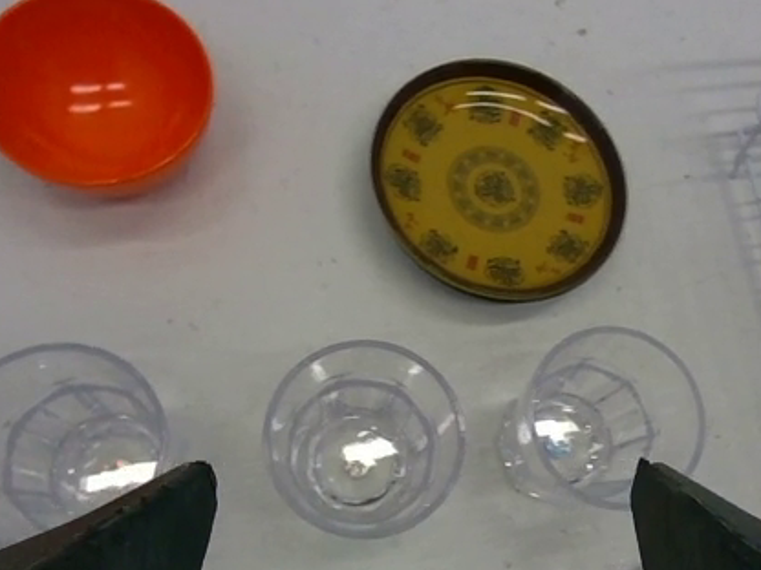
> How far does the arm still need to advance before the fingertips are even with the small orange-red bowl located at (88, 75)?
29.0 centimetres
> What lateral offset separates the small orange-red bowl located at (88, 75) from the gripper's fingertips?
left 18.2 centimetres
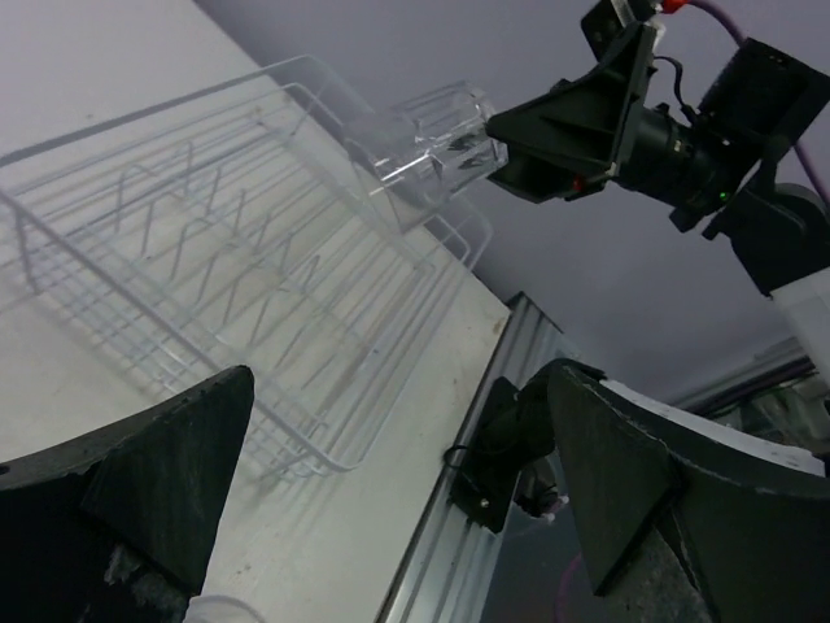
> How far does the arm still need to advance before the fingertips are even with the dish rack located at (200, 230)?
32.5 centimetres
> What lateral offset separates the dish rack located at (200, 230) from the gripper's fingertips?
left 21.6 centimetres
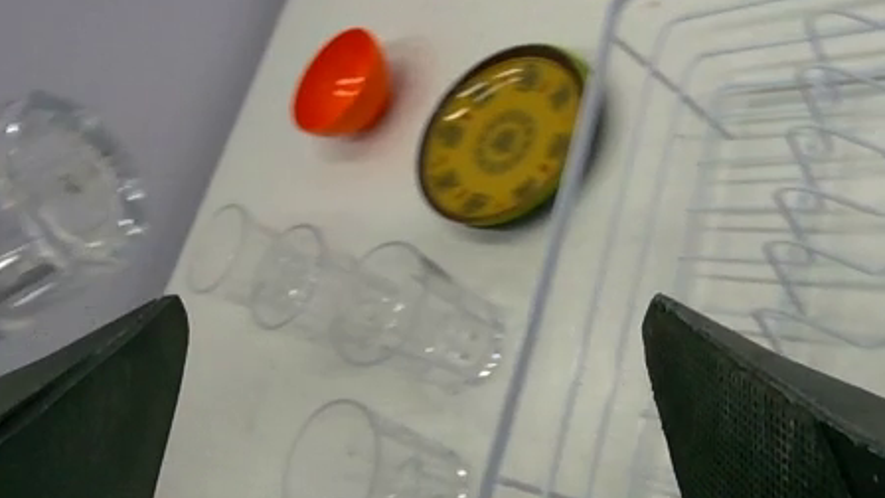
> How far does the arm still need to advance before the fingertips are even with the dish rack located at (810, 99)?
24.4 centimetres
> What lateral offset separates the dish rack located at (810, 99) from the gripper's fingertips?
right 22.8 centimetres
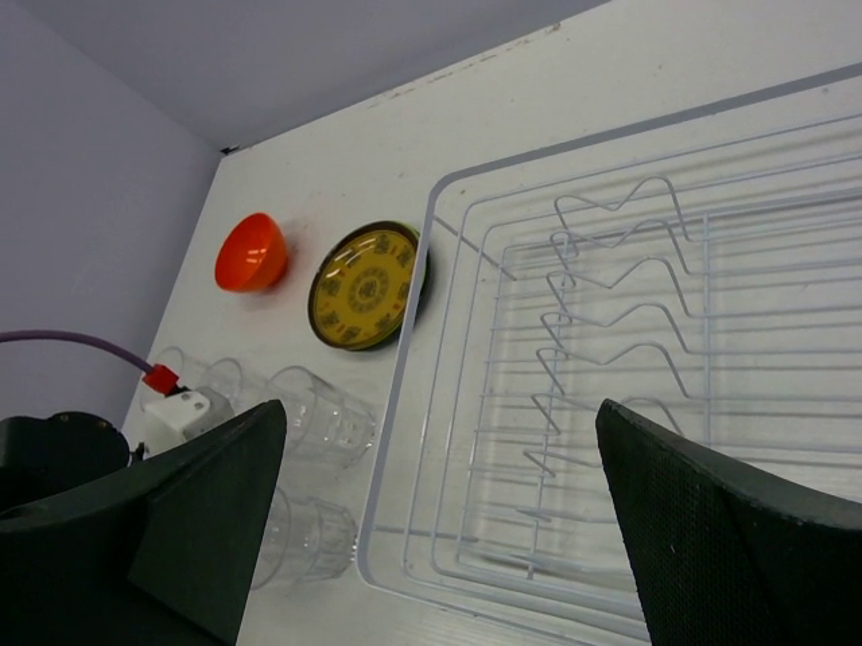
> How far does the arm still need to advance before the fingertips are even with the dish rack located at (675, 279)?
20.8 centimetres
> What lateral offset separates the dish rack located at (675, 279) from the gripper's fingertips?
right 18.0 centimetres
